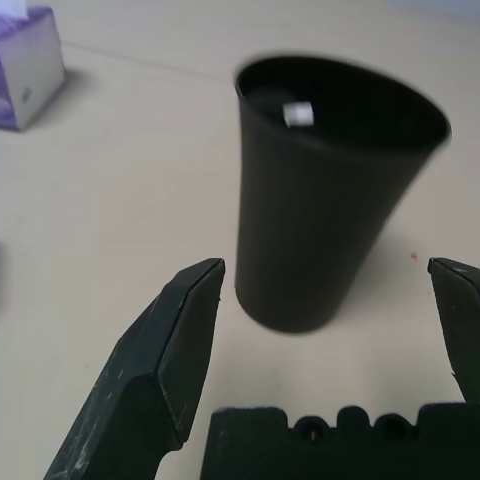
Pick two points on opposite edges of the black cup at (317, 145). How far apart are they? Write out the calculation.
Real size ≈ 11.3 cm
Edge pixels: (236, 271), (366, 70)
Apparent size = sqrt((366 - 236)^2 + (271 - 70)^2) = 239 px
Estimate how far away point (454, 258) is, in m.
0.274
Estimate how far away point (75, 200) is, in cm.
24.2
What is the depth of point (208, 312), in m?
0.111
